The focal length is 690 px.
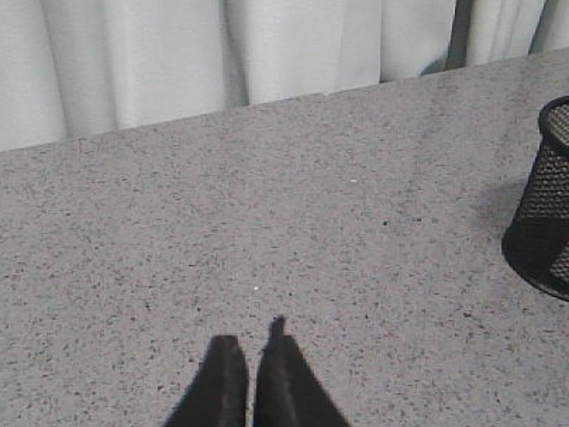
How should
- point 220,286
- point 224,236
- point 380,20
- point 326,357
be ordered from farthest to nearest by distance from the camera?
point 380,20
point 224,236
point 220,286
point 326,357

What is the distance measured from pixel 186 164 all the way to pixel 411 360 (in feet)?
0.721

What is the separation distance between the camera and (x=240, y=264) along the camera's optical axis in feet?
1.398

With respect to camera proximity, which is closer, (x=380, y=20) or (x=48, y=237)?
(x=48, y=237)

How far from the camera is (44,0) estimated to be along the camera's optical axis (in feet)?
1.543

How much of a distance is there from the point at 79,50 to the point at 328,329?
282 mm

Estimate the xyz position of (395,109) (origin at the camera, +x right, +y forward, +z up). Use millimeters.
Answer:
(94, 591, 88)

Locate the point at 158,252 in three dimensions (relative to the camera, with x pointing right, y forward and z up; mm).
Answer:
(-78, 429, -24)

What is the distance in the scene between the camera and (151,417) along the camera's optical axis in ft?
1.110

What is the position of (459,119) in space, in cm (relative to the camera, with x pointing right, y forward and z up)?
(14.5, 58.2, 7.9)

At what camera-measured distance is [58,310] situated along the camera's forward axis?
38.6cm

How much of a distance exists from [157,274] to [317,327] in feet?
0.331

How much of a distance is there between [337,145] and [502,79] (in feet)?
0.650

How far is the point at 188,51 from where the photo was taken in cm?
53.3

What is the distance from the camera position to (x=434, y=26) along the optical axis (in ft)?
2.205

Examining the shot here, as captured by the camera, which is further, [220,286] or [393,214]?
[393,214]

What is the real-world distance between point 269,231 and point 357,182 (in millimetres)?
87

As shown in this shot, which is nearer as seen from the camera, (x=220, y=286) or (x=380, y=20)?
(x=220, y=286)

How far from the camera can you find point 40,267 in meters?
0.410

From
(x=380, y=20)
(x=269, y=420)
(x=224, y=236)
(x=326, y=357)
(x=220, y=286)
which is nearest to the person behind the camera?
(x=269, y=420)

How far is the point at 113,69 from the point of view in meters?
0.517

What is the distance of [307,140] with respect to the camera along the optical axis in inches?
21.36

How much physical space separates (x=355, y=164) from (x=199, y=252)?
0.500 feet
